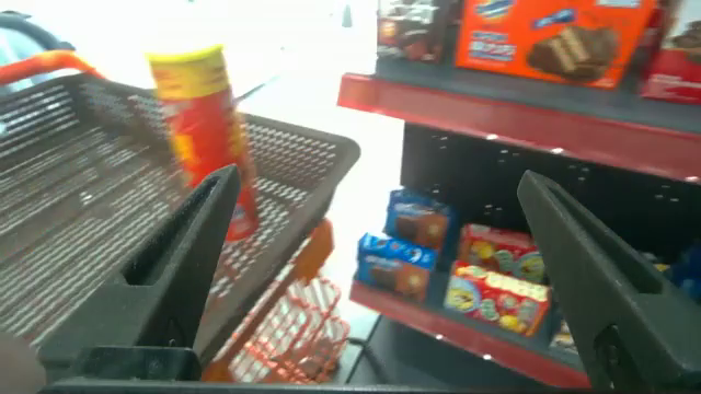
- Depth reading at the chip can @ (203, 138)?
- Roughly 10.1 inches.
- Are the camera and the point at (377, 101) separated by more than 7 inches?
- yes
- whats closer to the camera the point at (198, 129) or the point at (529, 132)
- That's the point at (198, 129).
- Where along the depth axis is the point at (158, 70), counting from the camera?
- Approximately 8.9 inches.
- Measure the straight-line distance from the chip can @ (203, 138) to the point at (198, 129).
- roughly 0.3 inches
